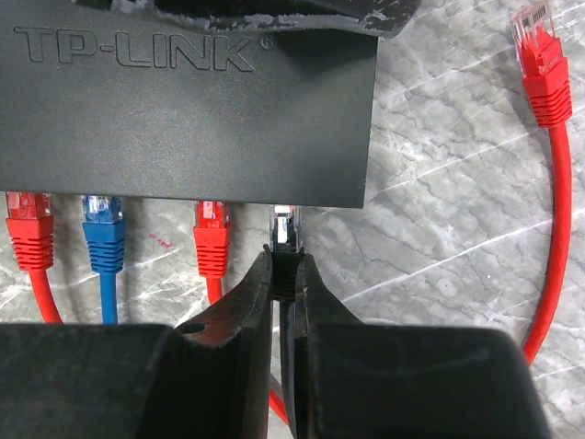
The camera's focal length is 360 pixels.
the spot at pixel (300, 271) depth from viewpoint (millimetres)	120
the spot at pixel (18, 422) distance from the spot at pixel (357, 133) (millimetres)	108
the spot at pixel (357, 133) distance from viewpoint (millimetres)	118
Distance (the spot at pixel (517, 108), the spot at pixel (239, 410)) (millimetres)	150
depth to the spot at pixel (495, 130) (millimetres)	145
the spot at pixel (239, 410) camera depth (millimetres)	63
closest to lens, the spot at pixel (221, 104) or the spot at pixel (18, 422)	spot at pixel (18, 422)
